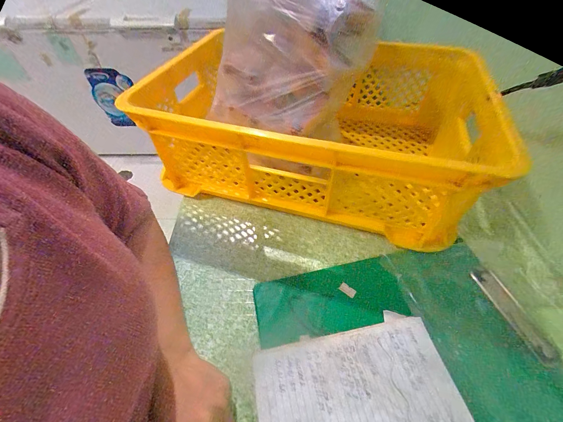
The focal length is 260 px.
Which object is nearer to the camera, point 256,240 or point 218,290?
point 218,290

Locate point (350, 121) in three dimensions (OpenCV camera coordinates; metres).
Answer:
(0.168, -0.216, 0.625)

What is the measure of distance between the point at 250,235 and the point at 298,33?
0.298m

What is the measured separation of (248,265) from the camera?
38.4 centimetres

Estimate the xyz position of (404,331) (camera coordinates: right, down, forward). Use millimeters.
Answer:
(143, 140, 300)

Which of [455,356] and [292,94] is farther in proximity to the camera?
[292,94]

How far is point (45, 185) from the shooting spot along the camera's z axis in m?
0.170

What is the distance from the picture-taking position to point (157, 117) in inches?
14.17

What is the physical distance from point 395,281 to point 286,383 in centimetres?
18.5

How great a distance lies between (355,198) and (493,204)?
0.302 m

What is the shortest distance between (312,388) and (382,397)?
71 millimetres

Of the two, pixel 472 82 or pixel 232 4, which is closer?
pixel 232 4

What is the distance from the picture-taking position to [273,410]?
0.257m

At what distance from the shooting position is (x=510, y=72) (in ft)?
1.846

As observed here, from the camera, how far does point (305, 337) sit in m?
0.313

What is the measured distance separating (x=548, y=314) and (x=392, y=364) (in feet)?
0.749

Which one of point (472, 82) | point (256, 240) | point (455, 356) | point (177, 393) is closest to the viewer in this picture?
point (177, 393)

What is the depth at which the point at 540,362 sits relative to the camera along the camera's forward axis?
0.289 meters

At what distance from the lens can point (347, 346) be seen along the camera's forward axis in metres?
0.291

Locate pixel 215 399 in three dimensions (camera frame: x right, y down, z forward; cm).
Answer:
(-6.2, 17.7, 24.3)

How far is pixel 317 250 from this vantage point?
400 millimetres

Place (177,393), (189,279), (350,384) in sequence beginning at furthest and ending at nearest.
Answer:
(189,279) > (350,384) > (177,393)

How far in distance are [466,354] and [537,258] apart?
0.682 ft
